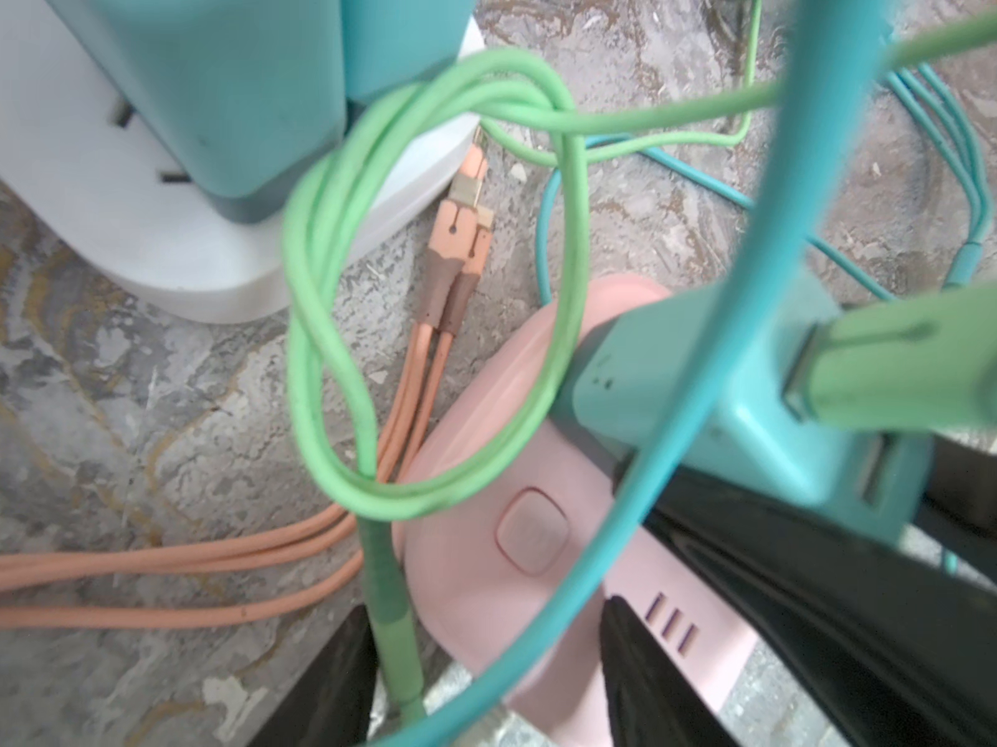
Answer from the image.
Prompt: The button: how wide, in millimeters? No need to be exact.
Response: roughly 16 millimeters

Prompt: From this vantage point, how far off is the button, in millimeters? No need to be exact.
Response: I'd say 95 millimeters.

